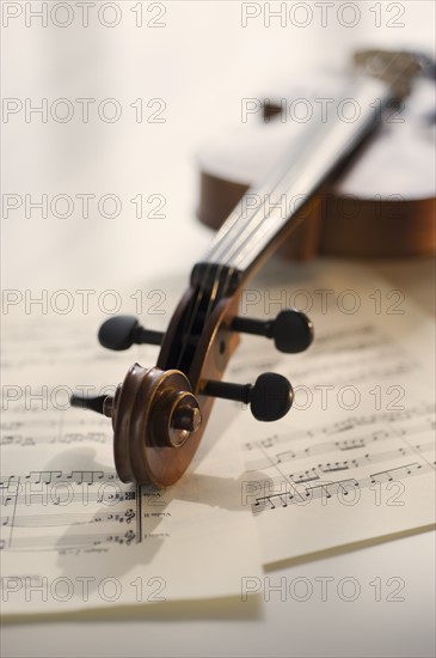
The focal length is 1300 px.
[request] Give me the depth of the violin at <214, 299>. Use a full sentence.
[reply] The violin at <214, 299> is at a depth of 65.6 cm.
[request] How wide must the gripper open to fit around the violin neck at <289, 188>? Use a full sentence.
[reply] A grasp on the violin neck at <289, 188> requires a jaw opening of about 2.7 cm.
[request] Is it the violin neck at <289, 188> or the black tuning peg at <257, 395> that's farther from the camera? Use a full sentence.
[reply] Seen from the camera, of the violin neck at <289, 188> and the black tuning peg at <257, 395> the further one is the violin neck.
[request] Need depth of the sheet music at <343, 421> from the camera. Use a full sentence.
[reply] The estimated depth of the sheet music at <343, 421> from the camera is 67.9 cm.
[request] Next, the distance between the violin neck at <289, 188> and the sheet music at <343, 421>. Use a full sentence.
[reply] The violin neck at <289, 188> and the sheet music at <343, 421> sit about 16.6 cm from each other.
